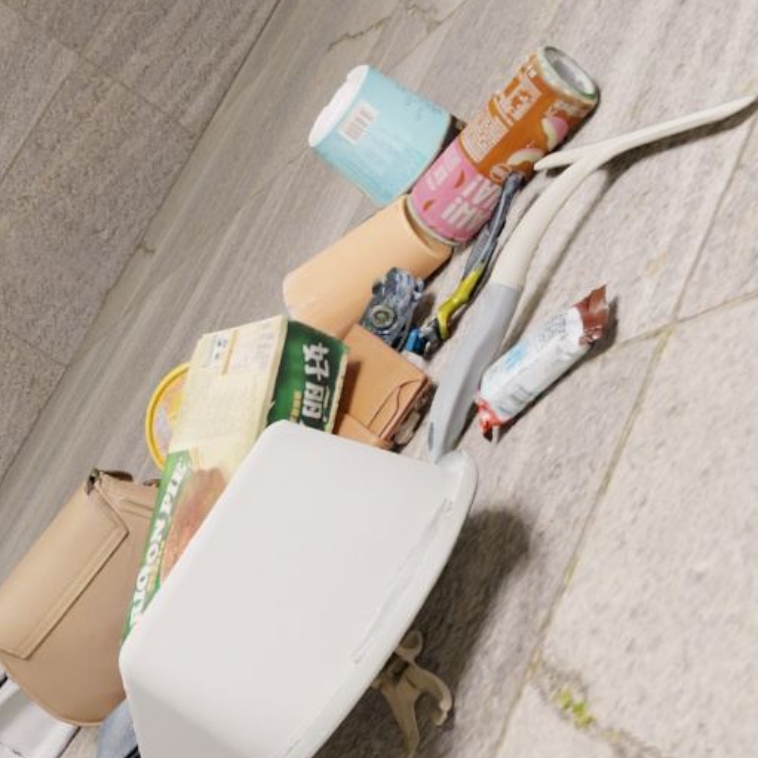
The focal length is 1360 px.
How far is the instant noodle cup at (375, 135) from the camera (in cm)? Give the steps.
Endpoints: (336, 90), (428, 167)
Actual span ≈ 10.0 cm
Span in the image = √((428 - 336)² + (167 - 90)²) = 120 px
Distance from the camera = focal length · actual span / span in the image = 1360 · 10.0 / 120 = 113.3 cm
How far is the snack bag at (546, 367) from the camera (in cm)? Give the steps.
Endpoints: (476, 419), (609, 302)
Actual span ≈ 9.8 cm
Span in the image = √((609 - 476)² + (419 - 302)²) = 177 px
Distance from the camera = focal length · actual span / span in the image = 1360 · 9.8 / 177 = 75.3 cm
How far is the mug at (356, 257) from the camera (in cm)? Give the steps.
Endpoints: (294, 319), (424, 229)
Actual span ≈ 12.4 cm
Span in the image = √((424 - 294)² + (319 - 229)²) = 158 px
Distance from the camera = focal length · actual span / span in the image = 1360 · 12.4 / 158 = 106.7 cm
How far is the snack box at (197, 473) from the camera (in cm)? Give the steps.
Endpoints: (202, 339), (131, 633)
Actual span ≈ 20.5 cm
Span in the image = √((202 - 131)² + (633 - 339)²) = 302 px
Distance from the camera = focal length · actual span / span in the image = 1360 · 20.5 / 302 = 92.3 cm
